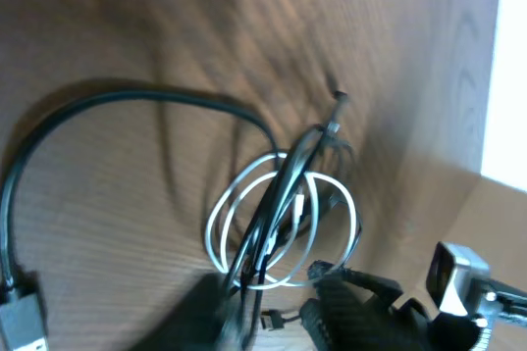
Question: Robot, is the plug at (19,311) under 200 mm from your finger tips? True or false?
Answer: true

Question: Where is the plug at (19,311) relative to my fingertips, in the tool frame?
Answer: 104 mm left / 37 mm down / 22 mm forward

